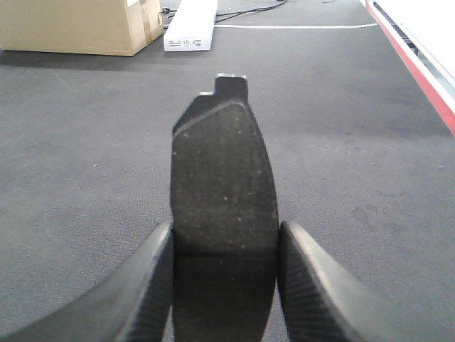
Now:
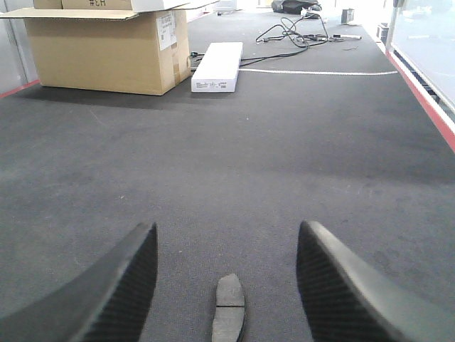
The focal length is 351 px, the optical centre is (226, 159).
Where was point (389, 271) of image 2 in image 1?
[367, 227]
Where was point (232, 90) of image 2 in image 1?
[208, 48]
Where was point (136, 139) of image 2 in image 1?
[107, 104]
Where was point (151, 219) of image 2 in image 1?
[126, 186]
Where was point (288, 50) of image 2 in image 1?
[266, 4]
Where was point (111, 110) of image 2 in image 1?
[79, 74]
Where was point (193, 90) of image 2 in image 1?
[166, 49]
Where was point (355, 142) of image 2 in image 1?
[334, 99]
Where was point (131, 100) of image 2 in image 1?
[100, 62]
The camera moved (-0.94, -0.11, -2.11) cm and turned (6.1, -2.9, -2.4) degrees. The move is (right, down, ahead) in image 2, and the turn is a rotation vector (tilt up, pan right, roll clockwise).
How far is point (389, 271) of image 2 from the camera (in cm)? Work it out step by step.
Match in image 1: (367, 227)
Lens distortion: small
Corrected for the turn = (367, 227) rotated by (-6.1, 2.9, 2.4) degrees = (388, 275)
Disparity in y = 275 - 271 = 4 px, too small to triangulate
Depth: about 45.8 cm
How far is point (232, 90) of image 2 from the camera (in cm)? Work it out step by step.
Match in image 1: (208, 48)
Lens distortion: small
Corrected for the turn = (208, 48) rotated by (-6.1, 2.9, 2.4) degrees = (230, 88)
Disparity in x = 230 - 232 = -2 px, too small to triangulate
Depth: about 113.0 cm
